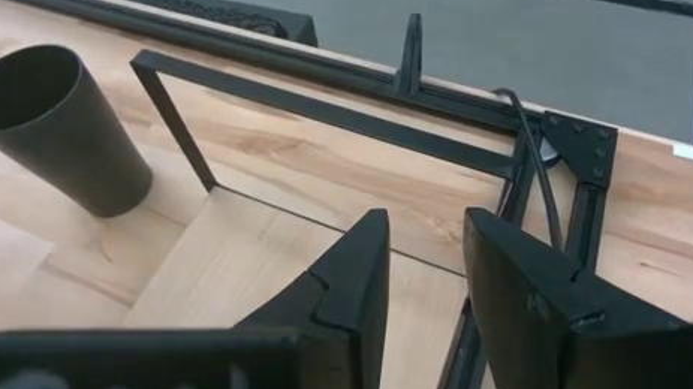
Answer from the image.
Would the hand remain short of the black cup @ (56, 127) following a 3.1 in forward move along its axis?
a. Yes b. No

a

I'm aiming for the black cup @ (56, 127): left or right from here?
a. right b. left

b

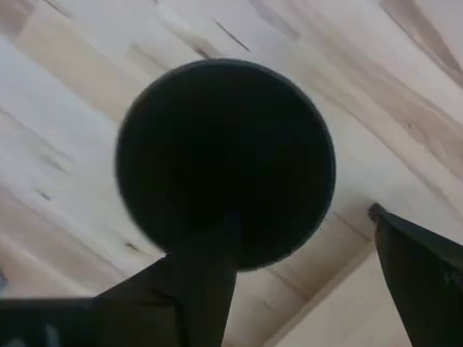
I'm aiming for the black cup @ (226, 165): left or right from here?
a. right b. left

b

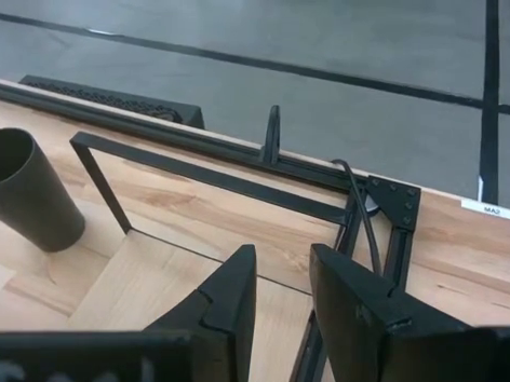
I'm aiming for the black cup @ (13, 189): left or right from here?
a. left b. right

a

